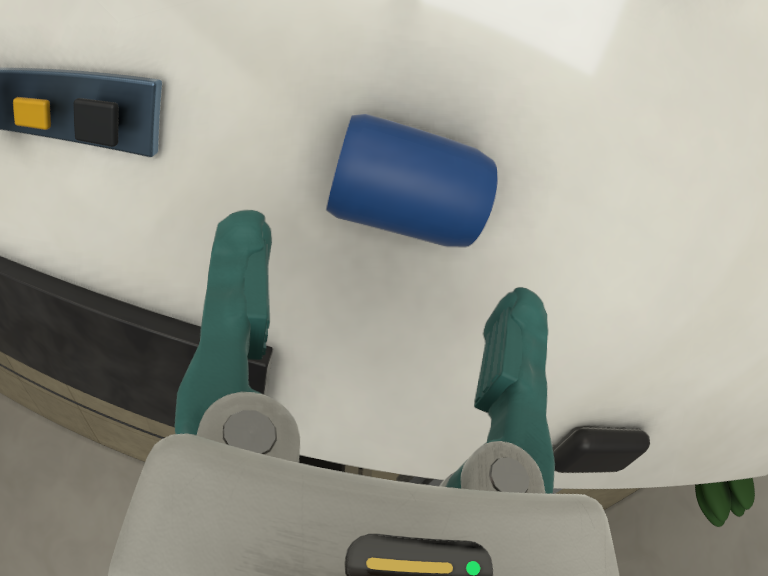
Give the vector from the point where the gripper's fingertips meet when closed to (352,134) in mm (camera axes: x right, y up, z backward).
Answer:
(-12, 51, -10)

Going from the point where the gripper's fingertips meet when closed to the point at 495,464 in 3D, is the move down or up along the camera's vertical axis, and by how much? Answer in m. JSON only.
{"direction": "down", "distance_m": 0.039}

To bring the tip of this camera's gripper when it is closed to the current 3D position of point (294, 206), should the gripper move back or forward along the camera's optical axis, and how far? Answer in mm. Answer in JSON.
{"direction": "forward", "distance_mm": 67}

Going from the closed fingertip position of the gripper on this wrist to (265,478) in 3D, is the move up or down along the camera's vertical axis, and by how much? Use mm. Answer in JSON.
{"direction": "down", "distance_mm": 27}

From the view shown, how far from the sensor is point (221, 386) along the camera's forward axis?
6.8 centimetres

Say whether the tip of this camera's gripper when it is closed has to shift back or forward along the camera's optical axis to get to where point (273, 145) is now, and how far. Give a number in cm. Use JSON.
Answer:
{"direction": "forward", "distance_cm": 4.7}

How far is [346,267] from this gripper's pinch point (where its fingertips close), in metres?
0.093

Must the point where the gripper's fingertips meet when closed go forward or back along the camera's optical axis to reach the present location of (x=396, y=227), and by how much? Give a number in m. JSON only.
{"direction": "forward", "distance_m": 0.028}

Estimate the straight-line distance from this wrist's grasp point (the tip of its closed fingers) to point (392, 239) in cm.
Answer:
8.0

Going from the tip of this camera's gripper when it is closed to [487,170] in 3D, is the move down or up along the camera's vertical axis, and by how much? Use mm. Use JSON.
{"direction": "up", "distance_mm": 41}

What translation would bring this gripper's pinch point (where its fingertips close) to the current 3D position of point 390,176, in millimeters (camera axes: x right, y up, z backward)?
(1, 35, -12)

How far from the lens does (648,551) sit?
200.9 cm

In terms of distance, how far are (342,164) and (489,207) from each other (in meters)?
0.057

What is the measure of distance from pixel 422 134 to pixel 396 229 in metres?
0.038

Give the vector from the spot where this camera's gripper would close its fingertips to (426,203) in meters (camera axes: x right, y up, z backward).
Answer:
(0.015, 0.027, -0.017)

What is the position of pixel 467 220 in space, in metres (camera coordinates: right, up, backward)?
(0.031, 0.025, -0.144)

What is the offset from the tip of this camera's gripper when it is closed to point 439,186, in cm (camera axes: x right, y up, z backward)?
(1.9, 3.3, -1.5)

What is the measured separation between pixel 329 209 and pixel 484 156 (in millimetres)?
65

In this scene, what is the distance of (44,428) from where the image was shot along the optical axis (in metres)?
2.181

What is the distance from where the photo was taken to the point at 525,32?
13.1 cm
